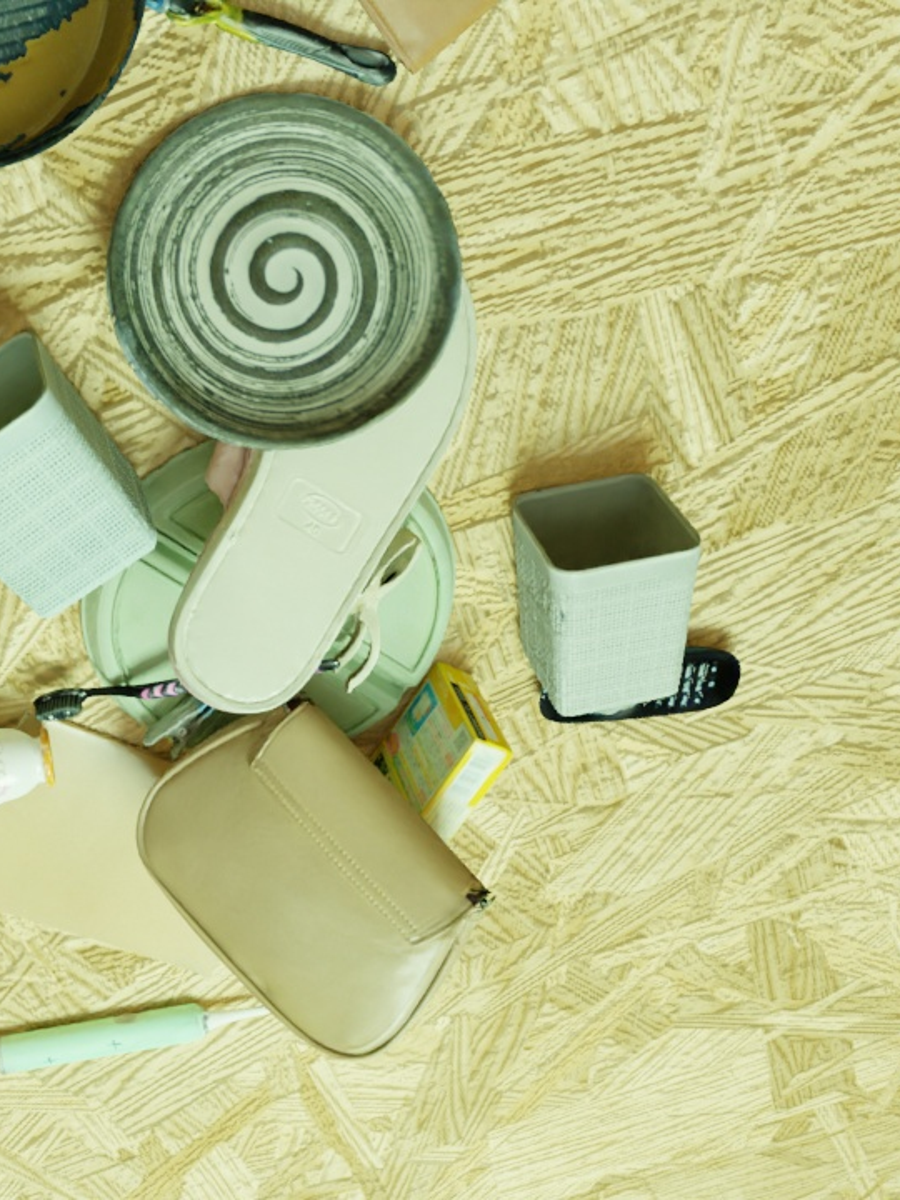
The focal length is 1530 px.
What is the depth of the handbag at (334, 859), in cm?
90.1
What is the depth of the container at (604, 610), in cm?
91.4
